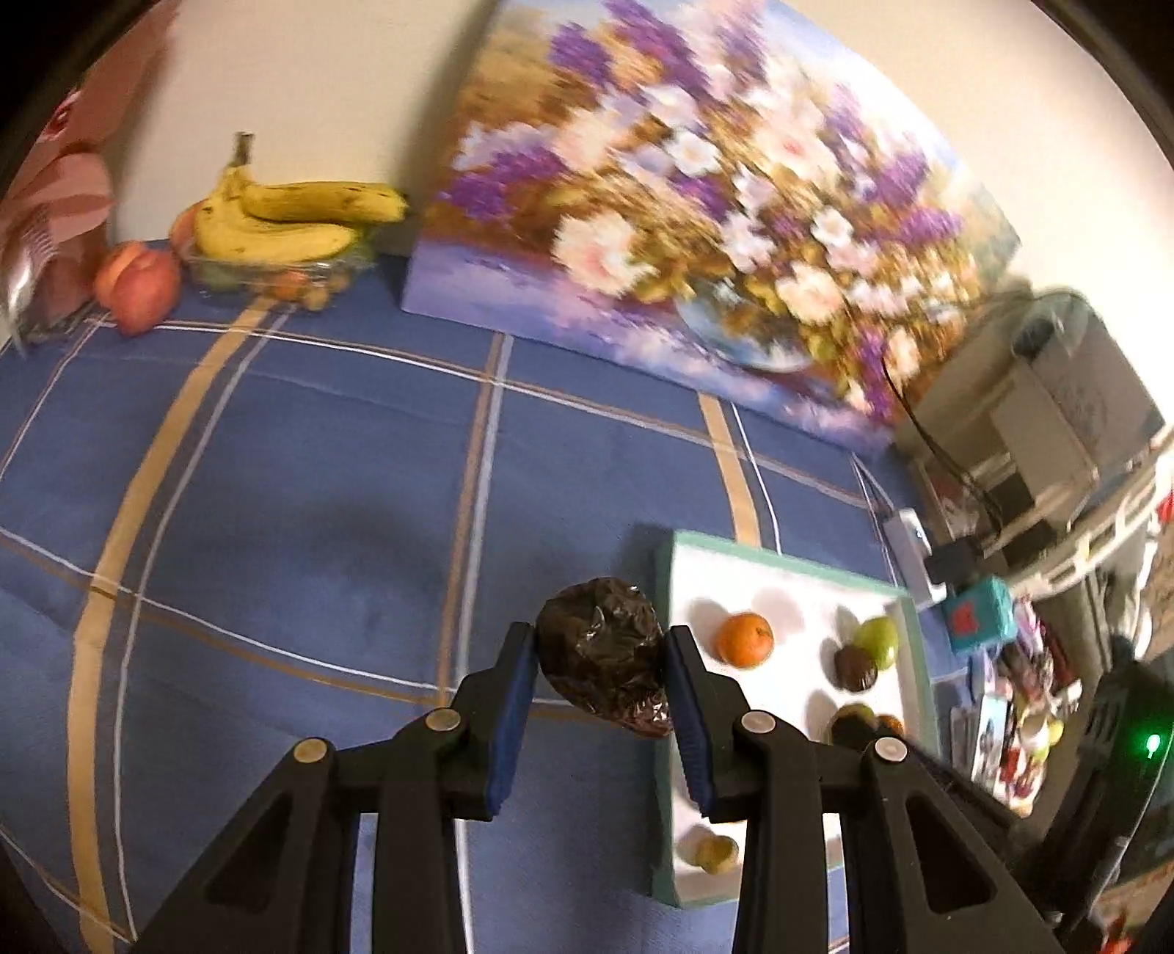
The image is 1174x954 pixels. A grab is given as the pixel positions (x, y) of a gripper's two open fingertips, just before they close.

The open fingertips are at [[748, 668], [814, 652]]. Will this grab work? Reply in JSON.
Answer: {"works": false, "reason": "finger_hits_object"}

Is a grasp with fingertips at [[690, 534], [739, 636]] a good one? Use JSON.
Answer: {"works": false, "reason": "finger_hits_object"}

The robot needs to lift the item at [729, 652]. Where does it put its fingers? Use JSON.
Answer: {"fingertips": [[716, 607], [749, 686]]}

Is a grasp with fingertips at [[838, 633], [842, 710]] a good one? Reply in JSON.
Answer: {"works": true}

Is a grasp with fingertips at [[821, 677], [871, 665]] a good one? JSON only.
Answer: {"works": false, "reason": "blocked"}

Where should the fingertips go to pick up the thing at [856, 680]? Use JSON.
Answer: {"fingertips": [[842, 628], [846, 716]]}

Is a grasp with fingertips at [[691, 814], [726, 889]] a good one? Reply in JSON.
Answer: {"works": true}

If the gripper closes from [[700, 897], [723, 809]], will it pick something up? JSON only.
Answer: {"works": true}

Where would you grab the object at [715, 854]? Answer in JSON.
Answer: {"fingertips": [[692, 878], [723, 829]]}

